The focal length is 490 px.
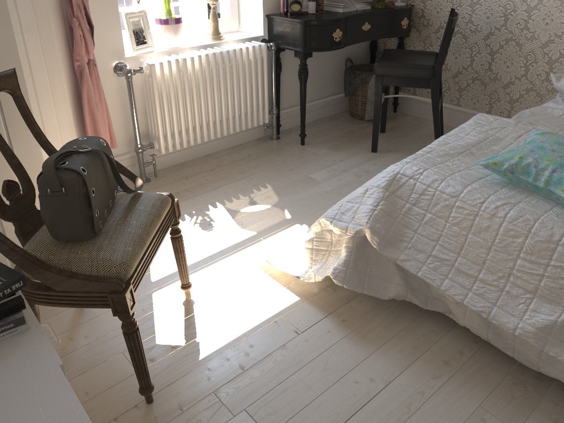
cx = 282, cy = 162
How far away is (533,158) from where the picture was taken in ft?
5.07

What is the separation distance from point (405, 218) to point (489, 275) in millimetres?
329

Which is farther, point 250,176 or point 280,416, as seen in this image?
point 250,176

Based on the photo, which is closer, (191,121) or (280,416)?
(280,416)

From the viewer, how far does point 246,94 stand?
119 inches

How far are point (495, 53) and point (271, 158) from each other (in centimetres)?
162

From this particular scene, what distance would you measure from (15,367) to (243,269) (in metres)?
1.10

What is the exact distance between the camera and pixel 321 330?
171 cm

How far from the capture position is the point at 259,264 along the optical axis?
6.77 feet

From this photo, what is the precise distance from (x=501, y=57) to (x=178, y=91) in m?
2.07

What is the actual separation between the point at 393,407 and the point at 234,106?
6.55ft

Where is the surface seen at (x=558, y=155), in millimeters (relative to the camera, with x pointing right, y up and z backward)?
(868, 22, -1527)

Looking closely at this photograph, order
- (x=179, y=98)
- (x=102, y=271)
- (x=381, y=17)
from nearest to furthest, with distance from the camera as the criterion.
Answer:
1. (x=102, y=271)
2. (x=179, y=98)
3. (x=381, y=17)

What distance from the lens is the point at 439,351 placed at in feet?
5.31

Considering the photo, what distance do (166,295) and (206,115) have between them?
130cm

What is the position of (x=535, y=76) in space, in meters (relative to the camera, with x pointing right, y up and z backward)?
(1.58, 0.54, -3.03)

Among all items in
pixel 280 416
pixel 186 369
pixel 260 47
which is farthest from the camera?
pixel 260 47

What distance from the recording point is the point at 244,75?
3.00 metres

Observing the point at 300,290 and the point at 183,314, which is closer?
the point at 183,314

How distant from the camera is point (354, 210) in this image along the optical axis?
69.9 inches

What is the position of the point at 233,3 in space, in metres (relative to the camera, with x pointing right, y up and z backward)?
(-0.32, 1.05, -3.22)

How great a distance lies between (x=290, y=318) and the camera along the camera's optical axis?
1.77 metres

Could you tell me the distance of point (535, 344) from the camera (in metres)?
1.36
